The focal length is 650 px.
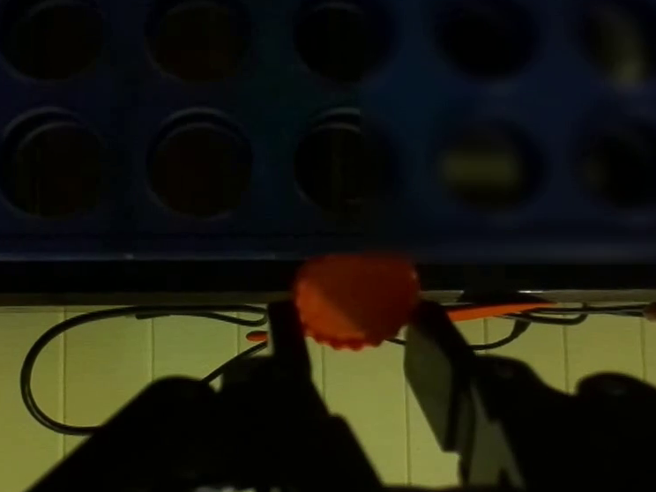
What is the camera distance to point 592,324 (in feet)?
2.172

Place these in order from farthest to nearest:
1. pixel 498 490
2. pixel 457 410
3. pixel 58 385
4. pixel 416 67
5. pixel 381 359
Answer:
pixel 381 359 → pixel 58 385 → pixel 416 67 → pixel 457 410 → pixel 498 490

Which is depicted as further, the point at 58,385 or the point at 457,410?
the point at 58,385

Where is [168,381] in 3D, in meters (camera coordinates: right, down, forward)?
(-0.030, 0.025, 0.118)

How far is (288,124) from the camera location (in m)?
0.155

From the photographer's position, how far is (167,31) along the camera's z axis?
15.8 cm

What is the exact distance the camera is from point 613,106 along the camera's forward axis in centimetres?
16.9

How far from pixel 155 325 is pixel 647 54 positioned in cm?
48.9

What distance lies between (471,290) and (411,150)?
20.7cm

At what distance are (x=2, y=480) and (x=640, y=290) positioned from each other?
53.4 centimetres

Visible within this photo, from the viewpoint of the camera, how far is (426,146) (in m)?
0.160

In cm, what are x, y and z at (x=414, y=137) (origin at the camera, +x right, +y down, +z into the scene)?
(2.0, -2.6, 16.0)

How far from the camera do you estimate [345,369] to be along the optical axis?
0.631 meters

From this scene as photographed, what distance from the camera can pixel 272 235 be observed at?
15.2 centimetres

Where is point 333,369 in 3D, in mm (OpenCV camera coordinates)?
(5, 119, 628)

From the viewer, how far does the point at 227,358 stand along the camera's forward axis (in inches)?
23.52

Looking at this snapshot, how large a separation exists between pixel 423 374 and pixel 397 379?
0.493m

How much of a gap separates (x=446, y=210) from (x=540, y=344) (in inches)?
20.87

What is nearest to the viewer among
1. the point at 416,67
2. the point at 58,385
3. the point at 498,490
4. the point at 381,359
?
the point at 498,490

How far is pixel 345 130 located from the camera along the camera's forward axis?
16.3 centimetres

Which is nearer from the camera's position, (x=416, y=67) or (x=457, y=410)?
(x=457, y=410)

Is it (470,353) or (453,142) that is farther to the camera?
(453,142)

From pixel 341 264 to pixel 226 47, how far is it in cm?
6.1
